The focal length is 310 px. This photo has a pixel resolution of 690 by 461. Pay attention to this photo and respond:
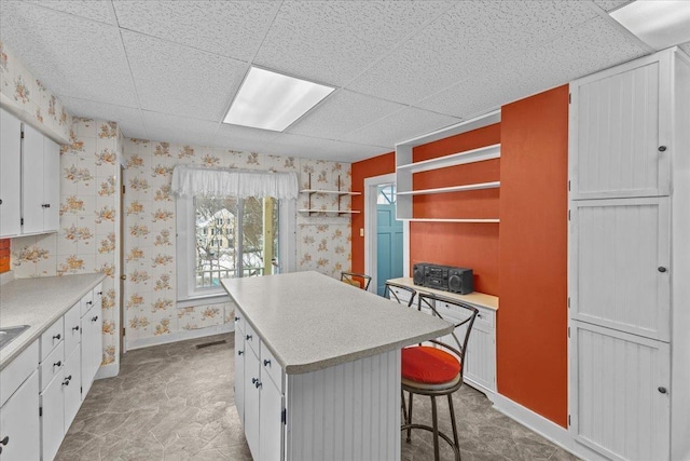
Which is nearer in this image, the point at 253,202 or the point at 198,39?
the point at 198,39

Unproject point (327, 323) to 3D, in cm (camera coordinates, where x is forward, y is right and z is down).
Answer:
(150, -9, 45)

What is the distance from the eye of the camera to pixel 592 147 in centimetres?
195

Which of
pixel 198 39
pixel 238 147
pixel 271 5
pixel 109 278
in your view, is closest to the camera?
pixel 271 5

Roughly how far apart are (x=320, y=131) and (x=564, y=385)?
2.95 m

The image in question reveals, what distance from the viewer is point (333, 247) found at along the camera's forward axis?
4895 mm

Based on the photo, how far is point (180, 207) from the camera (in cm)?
382

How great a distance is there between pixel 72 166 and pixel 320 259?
3071 millimetres

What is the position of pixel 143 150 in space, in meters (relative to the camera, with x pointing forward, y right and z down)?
(3.64, -2.38, -0.94)

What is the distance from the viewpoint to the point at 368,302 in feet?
6.22

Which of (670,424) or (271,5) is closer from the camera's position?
(271,5)

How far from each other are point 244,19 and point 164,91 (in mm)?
1152

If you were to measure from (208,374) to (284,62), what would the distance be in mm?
2864

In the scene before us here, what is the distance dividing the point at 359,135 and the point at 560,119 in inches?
73.1

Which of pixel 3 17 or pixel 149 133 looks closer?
pixel 3 17

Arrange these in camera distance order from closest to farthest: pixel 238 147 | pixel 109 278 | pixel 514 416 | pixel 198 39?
pixel 198 39 < pixel 514 416 < pixel 109 278 < pixel 238 147

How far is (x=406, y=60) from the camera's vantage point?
1.83 meters

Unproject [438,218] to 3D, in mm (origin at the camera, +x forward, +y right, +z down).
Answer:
(3426, 1040, -132)

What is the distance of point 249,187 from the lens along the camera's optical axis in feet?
13.7

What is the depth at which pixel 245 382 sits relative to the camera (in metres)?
1.94

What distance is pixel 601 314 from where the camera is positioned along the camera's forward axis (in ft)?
6.30

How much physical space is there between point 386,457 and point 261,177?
359 centimetres

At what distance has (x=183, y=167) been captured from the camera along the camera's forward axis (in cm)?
377
